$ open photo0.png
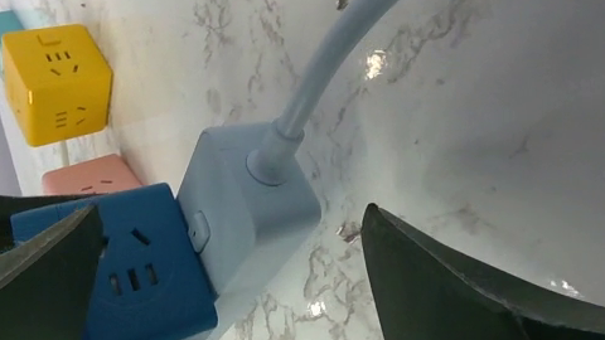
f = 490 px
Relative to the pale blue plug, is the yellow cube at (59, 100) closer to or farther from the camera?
Farther
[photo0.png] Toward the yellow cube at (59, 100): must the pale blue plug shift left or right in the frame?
Left
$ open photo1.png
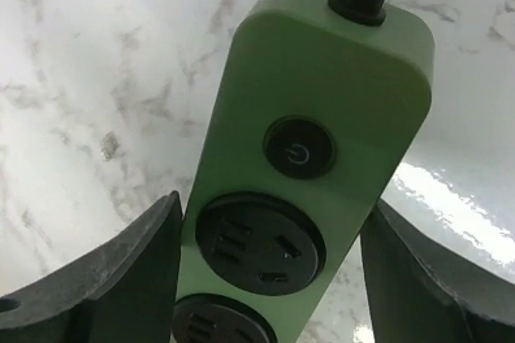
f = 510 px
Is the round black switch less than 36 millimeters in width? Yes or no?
Yes
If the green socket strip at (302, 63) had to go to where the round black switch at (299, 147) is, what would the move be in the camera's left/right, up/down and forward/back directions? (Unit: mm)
Left 0 millimeters, down 18 millimeters and forward 10 millimeters
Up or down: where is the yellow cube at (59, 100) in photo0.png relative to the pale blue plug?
Up
